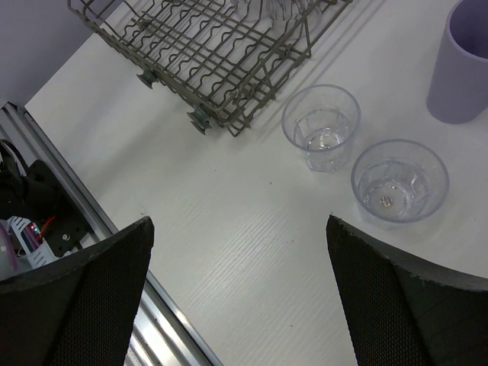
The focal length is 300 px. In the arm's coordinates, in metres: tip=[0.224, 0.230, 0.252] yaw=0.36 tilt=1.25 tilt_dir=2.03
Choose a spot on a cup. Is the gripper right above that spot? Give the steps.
Cup: at (321, 117)
Going straight down, the gripper lands at: (298, 268)
Gap right in the image ≈ 0.047 m
Gap up in the image ≈ 0.182 m
Image right, in the arm's axes = (cos(yaw), sin(yaw)) = (cos(0.36), sin(0.36)) = (0.936, 0.352)
Image up, in the arm's axes = (-sin(yaw), cos(yaw)) = (-0.352, 0.936)
Move = gap right × image right + gap up × image up = 0.047 × (0.936, 0.352) + 0.182 × (-0.352, 0.936) = (-0.020, 0.187) m
New position = tip + move = (0.224, 0.230) + (-0.020, 0.187) = (0.204, 0.417) m
Distance to move = √((-0.020)² + 0.187²) = 0.188 m
Lined up (within 0.02 m)? 0.188 ≥ 0.02, so no
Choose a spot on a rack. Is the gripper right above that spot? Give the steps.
Rack: at (226, 62)
Going straight down, the gripper lands at: (298, 268)
Gap right in the image ≈ -0.094 m
Gap up in the image ≈ 0.333 m
Image right, in the arm's axes = (cos(yaw), sin(yaw)) = (cos(0.36), sin(0.36)) = (0.936, 0.352)
Image up, in the arm's axes = (-sin(yaw), cos(yaw)) = (-0.352, 0.936)
Move = gap right × image right + gap up × image up = -0.094 × (0.936, 0.352) + 0.333 × (-0.352, 0.936) = (-0.205, 0.279) m
New position = tip + move = (0.224, 0.230) + (-0.205, 0.279) = (0.019, 0.509) m
Distance to move = √((-0.205)² + 0.279²) = 0.346 m
Lined up (within 0.02 m)? 0.346 ≥ 0.02, so no
